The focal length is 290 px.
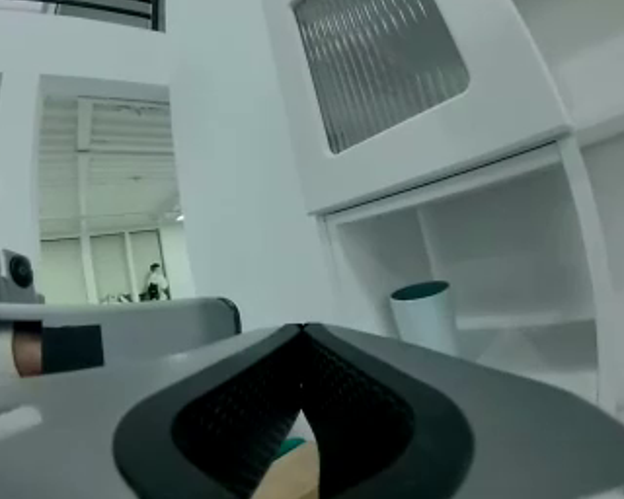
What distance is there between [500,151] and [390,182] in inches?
4.26

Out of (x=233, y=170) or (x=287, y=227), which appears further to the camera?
(x=233, y=170)

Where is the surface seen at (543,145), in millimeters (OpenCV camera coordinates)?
(183, -74, 186)

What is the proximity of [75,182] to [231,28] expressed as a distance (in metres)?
2.98

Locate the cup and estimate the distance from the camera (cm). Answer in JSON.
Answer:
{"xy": [424, 316], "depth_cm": 34.4}

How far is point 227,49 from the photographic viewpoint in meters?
0.97

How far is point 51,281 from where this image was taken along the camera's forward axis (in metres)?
4.67

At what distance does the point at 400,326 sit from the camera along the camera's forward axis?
1.229ft

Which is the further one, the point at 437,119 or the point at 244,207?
the point at 244,207

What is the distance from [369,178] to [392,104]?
0.08m

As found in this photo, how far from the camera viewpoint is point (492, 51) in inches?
7.04

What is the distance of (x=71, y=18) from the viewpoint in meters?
1.12

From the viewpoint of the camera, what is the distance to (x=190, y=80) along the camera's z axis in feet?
4.17

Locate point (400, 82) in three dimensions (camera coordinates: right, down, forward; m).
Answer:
(0.089, -0.162, 0.252)

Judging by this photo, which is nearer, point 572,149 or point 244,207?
point 572,149

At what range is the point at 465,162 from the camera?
228 mm

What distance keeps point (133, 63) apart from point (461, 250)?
199.1cm

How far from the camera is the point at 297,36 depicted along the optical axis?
331 mm
